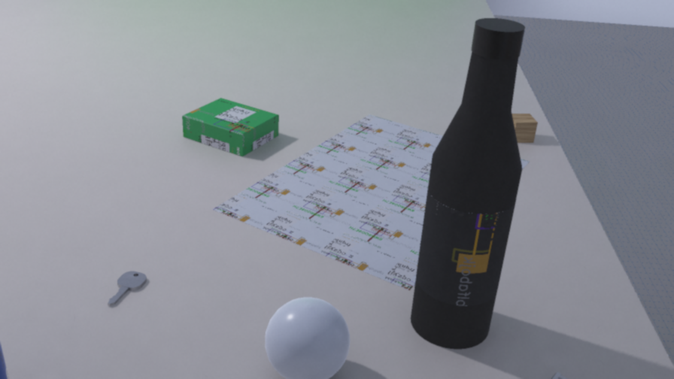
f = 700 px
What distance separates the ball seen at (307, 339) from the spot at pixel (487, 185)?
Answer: 15.0 cm
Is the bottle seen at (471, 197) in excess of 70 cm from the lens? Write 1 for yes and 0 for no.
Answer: 0
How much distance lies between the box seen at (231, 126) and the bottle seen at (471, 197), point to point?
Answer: 38.1 cm
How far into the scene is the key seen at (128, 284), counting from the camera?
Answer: 55.0 cm
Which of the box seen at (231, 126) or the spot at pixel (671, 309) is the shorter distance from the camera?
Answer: The box seen at (231, 126)
